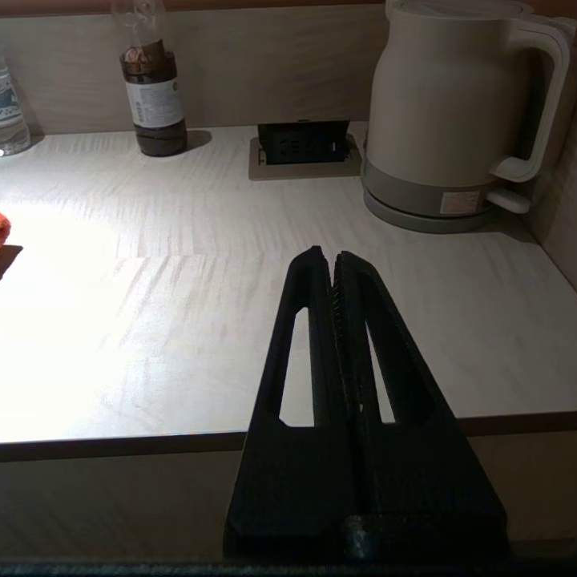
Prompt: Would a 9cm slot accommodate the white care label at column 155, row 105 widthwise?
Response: yes

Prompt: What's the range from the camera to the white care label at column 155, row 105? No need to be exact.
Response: 62cm

